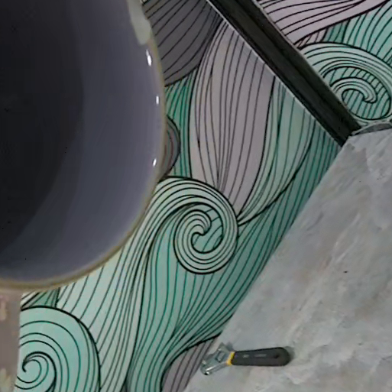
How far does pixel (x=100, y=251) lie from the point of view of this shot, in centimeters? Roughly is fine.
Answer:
roughly 12 cm
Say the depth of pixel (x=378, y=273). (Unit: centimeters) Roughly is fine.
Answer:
roughly 58 cm
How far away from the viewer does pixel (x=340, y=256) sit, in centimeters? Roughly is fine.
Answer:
roughly 64 cm
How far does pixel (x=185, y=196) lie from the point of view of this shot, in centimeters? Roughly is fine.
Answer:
roughly 76 cm
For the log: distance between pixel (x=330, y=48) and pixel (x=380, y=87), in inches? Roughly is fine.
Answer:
roughly 3 in
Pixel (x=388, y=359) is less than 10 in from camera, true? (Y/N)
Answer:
N
